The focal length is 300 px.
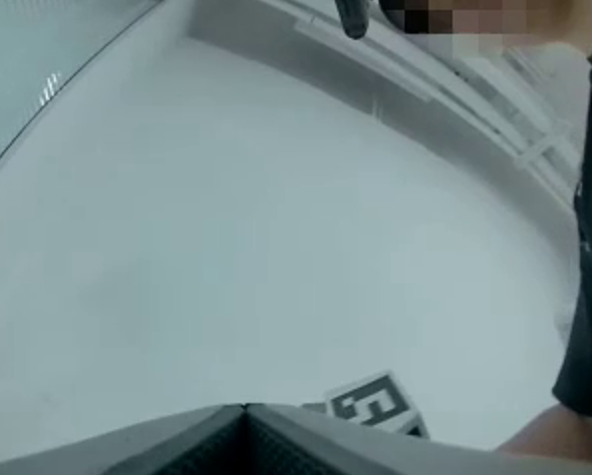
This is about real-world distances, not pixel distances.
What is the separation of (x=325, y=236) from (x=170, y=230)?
0.59 m

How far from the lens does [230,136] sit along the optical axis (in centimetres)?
122.3

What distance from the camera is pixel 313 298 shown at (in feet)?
3.47

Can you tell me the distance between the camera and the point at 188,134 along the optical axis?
44.82 inches

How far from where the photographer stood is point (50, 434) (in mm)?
531

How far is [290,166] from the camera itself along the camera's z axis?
1285 millimetres

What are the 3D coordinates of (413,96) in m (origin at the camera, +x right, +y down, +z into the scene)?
(0.884, -1.024, 2.107)

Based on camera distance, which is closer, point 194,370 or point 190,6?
point 194,370

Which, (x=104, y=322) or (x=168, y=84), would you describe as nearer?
(x=104, y=322)

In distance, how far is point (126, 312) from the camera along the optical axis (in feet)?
2.50

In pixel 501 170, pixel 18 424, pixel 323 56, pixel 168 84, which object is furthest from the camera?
pixel 501 170

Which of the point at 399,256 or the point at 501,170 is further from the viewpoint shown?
the point at 501,170

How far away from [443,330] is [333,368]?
1.973 feet

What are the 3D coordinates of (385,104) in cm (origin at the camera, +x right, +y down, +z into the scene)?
(59.6, -85.2, 188.2)

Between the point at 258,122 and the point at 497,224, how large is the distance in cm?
164.5

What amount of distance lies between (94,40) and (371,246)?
128.3cm

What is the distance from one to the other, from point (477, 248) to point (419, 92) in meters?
0.96

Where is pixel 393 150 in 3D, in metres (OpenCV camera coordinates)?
(0.556, -0.486, 1.677)

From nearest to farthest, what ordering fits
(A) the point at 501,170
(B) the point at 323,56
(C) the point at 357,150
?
(C) the point at 357,150
(B) the point at 323,56
(A) the point at 501,170

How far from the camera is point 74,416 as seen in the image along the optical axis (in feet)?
1.91

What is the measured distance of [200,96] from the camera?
1.26 m

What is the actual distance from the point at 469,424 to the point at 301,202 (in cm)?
121.0

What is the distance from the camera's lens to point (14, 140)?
21.41 inches
